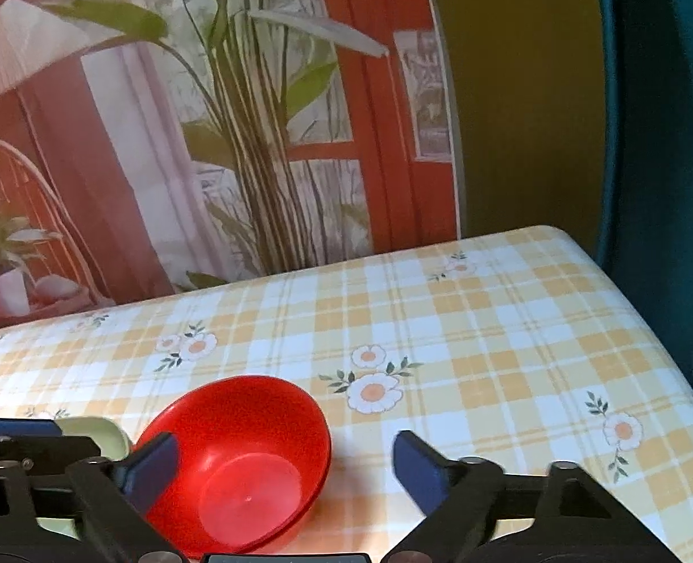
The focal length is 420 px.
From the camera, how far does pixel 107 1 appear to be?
34.6 centimetres

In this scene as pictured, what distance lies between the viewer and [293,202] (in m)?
0.493

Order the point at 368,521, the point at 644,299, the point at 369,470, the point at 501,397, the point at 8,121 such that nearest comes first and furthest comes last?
the point at 368,521 < the point at 369,470 < the point at 501,397 < the point at 644,299 < the point at 8,121

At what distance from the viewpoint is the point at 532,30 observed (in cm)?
40.9

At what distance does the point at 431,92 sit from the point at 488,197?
14.6cm

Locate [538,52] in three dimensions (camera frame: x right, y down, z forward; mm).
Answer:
(239, -281, 424)

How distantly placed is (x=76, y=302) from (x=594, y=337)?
2.247 feet

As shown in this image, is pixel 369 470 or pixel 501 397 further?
pixel 501 397

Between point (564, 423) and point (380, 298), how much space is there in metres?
0.202

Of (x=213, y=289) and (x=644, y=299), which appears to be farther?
(x=213, y=289)

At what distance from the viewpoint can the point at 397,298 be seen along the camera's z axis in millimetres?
387

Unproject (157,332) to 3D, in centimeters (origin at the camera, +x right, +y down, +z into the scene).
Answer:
(-19.4, 5.0, 40.7)

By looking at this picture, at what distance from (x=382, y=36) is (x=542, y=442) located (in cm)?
39.1

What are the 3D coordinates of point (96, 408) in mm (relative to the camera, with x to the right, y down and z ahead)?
(-223, 109, 321)

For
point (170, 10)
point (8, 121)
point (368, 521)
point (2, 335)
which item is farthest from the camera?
point (2, 335)

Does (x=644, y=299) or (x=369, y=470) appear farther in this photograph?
(x=644, y=299)

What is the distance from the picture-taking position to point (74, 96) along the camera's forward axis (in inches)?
15.93

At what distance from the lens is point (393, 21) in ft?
1.245

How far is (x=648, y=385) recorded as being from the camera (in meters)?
0.246

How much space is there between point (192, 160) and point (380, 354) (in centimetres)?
31.8

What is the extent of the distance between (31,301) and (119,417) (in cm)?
42.7

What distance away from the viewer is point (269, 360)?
0.342 metres

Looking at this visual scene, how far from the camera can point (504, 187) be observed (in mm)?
495
